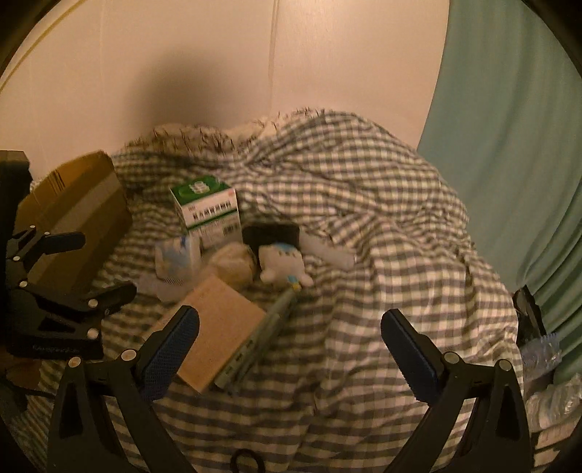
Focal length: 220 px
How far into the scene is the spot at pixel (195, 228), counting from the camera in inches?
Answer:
10.9 in
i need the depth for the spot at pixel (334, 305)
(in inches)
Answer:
8.8 in
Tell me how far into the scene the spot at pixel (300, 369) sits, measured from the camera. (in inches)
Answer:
7.7 in
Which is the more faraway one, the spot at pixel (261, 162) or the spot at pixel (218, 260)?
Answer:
the spot at pixel (261, 162)
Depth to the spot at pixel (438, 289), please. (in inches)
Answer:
8.2 in
